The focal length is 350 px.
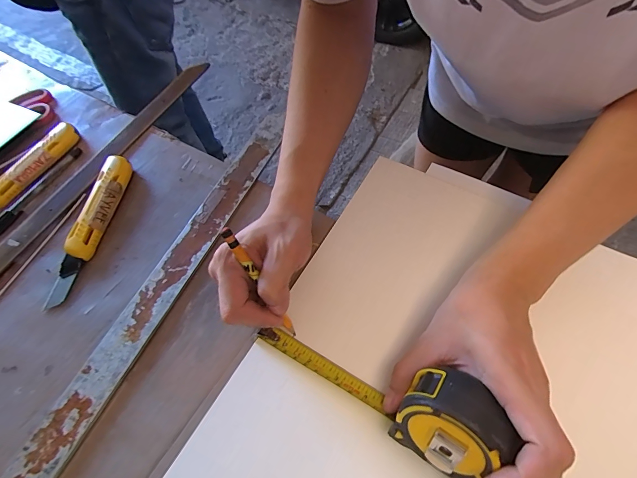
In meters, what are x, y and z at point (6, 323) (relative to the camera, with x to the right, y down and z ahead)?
(-0.295, 0.080, 0.330)

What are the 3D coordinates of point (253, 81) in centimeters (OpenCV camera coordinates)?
(-32.7, -79.1, 174.9)

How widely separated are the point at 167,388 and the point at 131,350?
0.047 m

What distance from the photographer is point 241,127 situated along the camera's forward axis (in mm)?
1587

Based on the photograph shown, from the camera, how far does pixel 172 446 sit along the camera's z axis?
0.869 ft

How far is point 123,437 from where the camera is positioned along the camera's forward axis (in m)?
0.273

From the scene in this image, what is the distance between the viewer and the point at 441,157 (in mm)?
586

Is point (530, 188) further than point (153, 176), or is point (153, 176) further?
point (530, 188)

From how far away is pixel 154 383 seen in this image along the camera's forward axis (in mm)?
292

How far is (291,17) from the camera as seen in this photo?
211.8cm

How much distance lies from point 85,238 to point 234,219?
0.151m

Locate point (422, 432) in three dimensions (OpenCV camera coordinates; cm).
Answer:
(6.6, 12.3, 22.1)

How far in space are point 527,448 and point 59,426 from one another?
32.9 cm

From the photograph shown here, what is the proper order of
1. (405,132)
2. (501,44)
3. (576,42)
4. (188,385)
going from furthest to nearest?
(405,132), (188,385), (501,44), (576,42)

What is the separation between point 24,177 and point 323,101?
36.0 centimetres

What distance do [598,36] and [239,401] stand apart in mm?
350

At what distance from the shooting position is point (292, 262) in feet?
0.850

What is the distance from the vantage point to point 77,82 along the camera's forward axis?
6.210 feet

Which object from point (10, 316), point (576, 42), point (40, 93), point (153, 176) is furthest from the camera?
point (40, 93)

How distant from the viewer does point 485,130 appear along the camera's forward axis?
1.663 feet

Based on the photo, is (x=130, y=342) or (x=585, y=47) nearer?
(x=585, y=47)

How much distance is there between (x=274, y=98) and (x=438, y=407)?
1670 mm

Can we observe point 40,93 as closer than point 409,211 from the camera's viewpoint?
No
